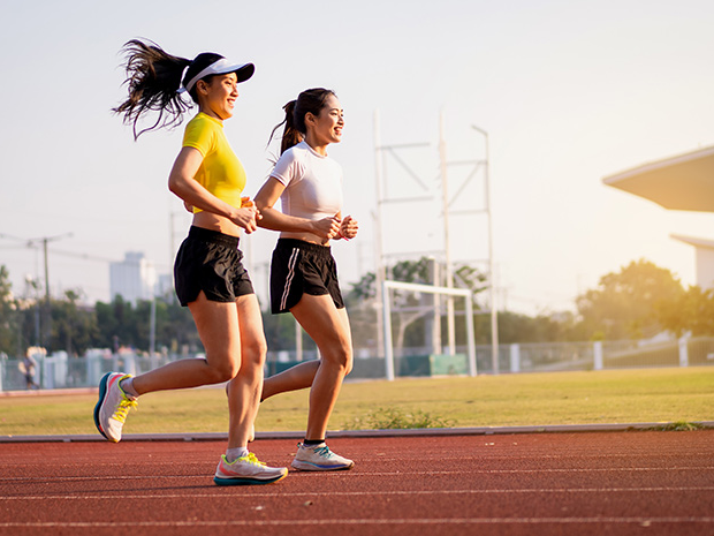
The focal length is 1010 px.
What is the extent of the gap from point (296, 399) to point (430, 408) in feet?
19.5

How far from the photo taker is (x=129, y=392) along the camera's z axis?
211 inches

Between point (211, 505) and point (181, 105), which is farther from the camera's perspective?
point (181, 105)

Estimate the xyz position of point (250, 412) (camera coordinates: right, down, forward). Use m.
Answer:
(-0.57, 0.77, 5.41)

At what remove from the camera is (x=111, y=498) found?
5030mm

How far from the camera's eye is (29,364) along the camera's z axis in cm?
4305

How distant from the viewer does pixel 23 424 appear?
14.2 metres

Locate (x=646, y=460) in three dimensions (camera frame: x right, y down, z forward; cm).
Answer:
(173, 115, 602)

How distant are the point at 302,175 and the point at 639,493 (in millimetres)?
2534

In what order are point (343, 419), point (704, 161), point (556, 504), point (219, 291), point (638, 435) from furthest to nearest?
point (704, 161) → point (343, 419) → point (638, 435) → point (219, 291) → point (556, 504)

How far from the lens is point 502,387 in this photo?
80.1 feet

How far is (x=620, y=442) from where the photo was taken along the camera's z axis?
750cm

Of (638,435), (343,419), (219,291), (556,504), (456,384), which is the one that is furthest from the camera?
(456,384)

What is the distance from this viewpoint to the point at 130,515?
4.46m

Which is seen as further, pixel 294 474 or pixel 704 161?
pixel 704 161

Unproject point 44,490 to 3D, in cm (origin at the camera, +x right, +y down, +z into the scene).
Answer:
(-169, 120, 547)

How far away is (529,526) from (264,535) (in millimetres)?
1008

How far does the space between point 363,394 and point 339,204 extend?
1692 cm

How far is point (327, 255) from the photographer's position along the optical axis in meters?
5.84

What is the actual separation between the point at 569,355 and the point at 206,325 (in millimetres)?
57166

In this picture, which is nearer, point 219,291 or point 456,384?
point 219,291

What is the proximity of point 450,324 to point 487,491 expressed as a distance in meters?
45.6

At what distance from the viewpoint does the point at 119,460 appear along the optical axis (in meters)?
7.32
